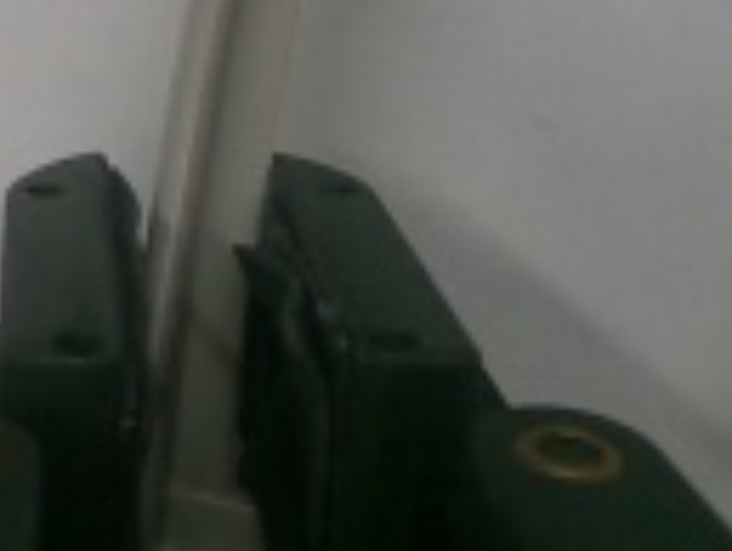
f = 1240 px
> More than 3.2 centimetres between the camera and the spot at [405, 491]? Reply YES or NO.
YES
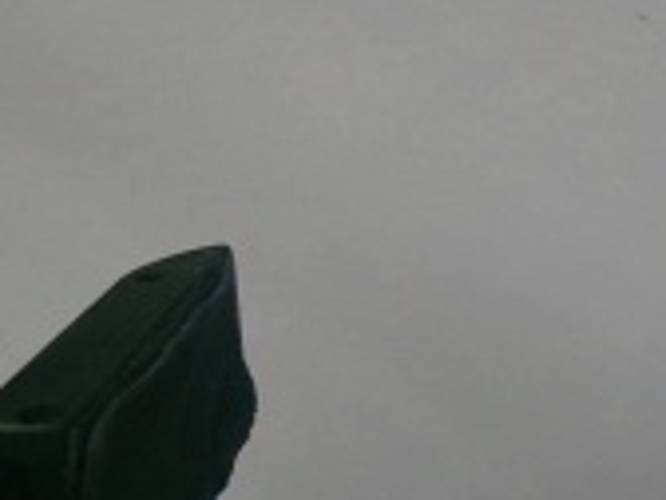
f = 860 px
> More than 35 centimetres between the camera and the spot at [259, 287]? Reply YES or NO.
NO
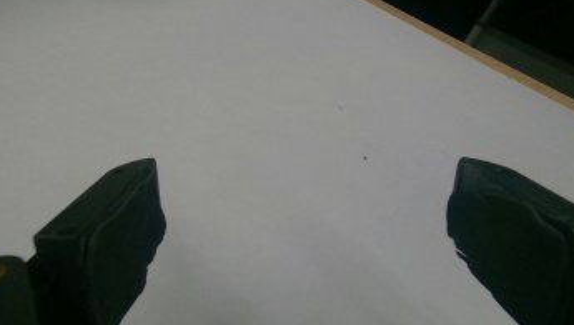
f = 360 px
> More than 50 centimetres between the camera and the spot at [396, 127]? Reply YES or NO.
NO
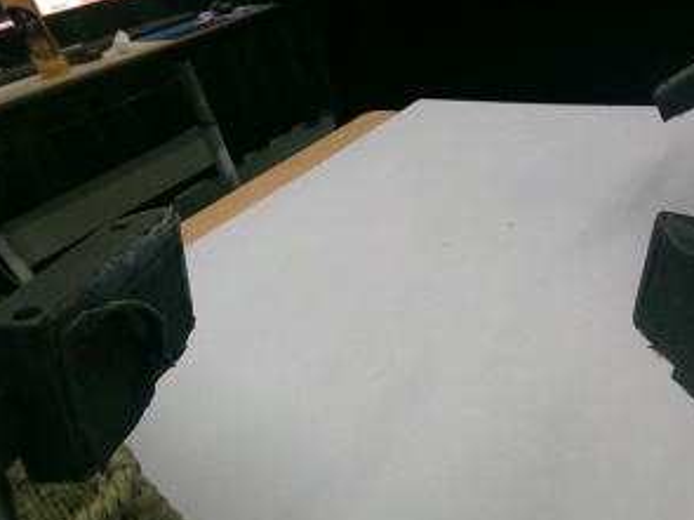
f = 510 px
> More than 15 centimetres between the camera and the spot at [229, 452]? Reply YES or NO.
YES
